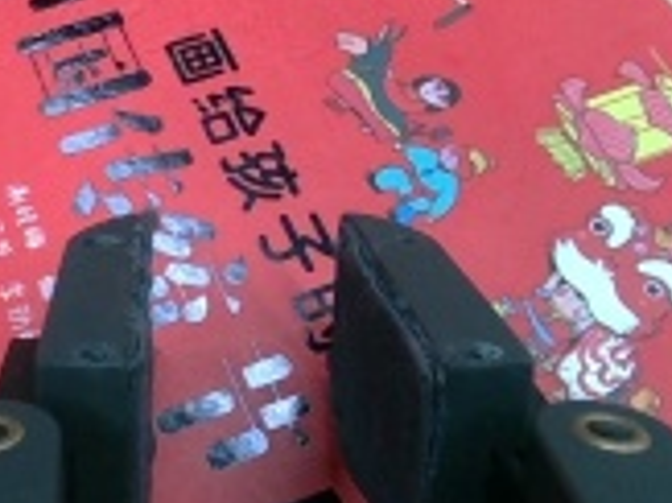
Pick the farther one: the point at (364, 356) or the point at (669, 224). the point at (669, 224)
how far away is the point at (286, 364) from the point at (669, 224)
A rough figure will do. 57 millimeters
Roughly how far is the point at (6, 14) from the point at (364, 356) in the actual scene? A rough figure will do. 85 millimeters
